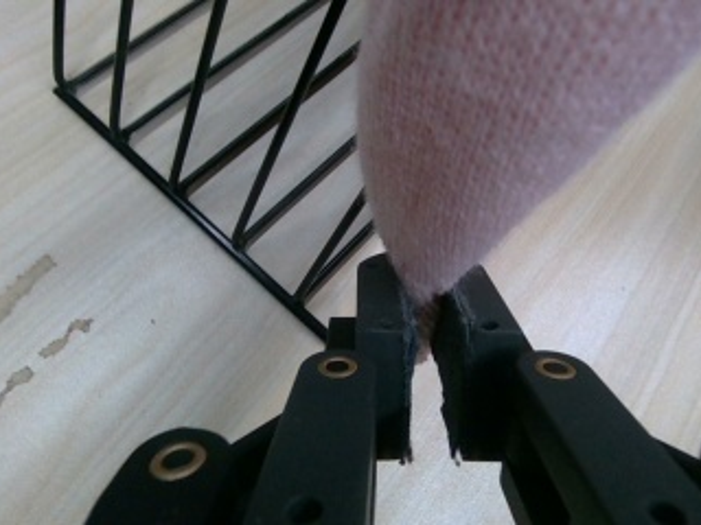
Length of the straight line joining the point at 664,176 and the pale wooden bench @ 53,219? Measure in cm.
27 cm
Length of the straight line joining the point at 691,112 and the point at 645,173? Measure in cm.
5 cm
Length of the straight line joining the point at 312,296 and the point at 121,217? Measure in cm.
8 cm
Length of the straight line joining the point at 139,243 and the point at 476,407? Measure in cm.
15 cm
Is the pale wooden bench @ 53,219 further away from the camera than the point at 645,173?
no
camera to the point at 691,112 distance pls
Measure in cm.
24 cm
